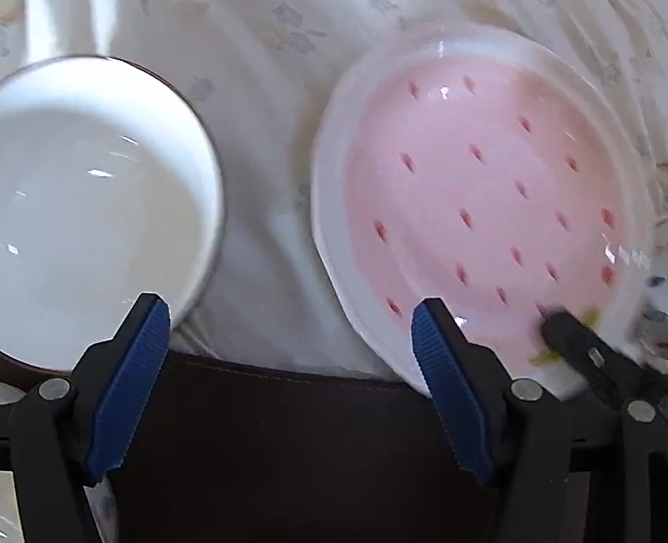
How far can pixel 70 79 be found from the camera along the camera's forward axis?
12.4cm

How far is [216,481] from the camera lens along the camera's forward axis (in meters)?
0.172

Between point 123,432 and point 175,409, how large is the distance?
100 mm

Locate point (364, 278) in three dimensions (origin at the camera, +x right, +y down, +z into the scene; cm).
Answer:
(1.4, 0.3, 19.5)

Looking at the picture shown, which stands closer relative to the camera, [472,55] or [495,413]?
[495,413]

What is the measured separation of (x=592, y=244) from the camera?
0.732ft

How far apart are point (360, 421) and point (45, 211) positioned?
0.170 meters

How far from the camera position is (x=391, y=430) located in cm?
19.4

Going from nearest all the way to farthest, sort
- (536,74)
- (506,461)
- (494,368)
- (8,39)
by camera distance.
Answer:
(506,461) < (494,368) < (8,39) < (536,74)

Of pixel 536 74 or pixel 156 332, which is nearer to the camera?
pixel 156 332

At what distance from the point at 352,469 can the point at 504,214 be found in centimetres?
15.2

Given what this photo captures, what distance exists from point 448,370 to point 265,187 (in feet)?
0.408

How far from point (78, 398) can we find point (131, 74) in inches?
4.48

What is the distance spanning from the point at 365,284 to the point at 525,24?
20.7 centimetres

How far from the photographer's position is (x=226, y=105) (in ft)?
0.604

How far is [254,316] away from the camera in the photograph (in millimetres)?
184

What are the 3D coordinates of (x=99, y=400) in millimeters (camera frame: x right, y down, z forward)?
(-44, 27, 72)

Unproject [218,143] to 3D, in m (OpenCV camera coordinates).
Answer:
(-0.052, -0.057, 0.182)

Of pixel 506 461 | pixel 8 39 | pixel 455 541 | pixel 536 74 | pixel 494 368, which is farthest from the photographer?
pixel 536 74

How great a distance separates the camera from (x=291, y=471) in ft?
0.595

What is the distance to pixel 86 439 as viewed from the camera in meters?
0.065

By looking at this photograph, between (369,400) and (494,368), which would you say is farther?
(369,400)

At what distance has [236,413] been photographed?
0.583ft
